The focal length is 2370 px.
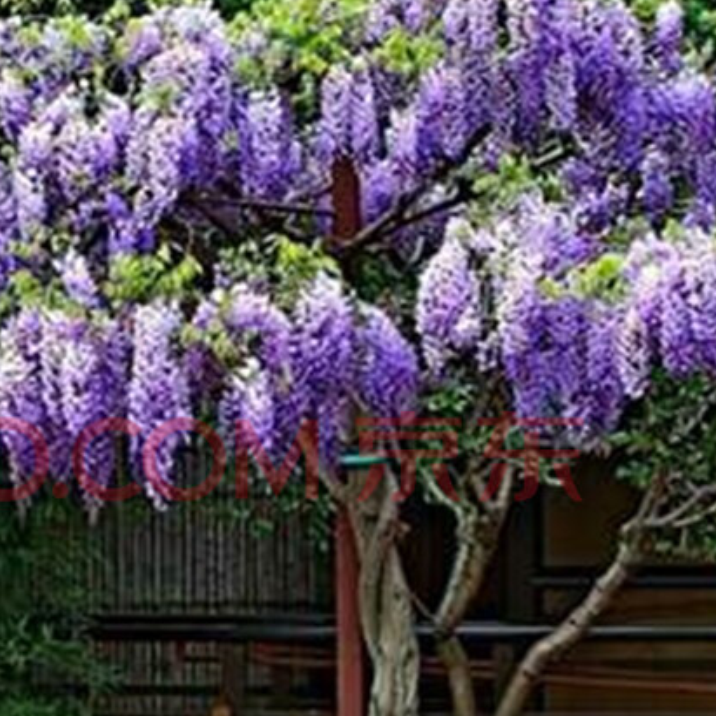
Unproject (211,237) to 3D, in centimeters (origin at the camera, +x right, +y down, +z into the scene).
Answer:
(-29, -24, 476)

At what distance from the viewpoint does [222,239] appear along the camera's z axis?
476 centimetres

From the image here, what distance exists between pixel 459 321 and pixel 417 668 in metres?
0.81

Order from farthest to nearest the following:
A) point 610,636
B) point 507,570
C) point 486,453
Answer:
point 507,570 > point 610,636 > point 486,453

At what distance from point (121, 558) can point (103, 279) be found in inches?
180

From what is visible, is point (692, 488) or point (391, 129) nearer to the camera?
point (391, 129)

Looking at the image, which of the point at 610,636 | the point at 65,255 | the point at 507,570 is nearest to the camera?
the point at 65,255

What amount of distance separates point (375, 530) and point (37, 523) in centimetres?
190

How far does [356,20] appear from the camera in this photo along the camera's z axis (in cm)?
452

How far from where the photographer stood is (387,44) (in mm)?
4425

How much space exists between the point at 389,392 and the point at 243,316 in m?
0.32

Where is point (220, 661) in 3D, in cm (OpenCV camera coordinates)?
(-42, 93, 721)

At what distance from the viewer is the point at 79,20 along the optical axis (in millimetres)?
4615

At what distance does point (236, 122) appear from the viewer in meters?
4.49

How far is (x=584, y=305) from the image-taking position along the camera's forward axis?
412 cm

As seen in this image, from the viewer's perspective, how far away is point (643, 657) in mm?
10749

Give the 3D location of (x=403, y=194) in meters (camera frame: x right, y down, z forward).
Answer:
(0.09, -0.31, 4.54)

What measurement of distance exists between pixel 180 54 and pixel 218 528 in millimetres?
4773

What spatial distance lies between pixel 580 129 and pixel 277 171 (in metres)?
0.58

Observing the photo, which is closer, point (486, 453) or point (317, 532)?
point (486, 453)

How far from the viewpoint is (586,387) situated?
4142 millimetres

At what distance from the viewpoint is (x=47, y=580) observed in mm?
6509

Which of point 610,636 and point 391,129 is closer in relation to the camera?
point 391,129
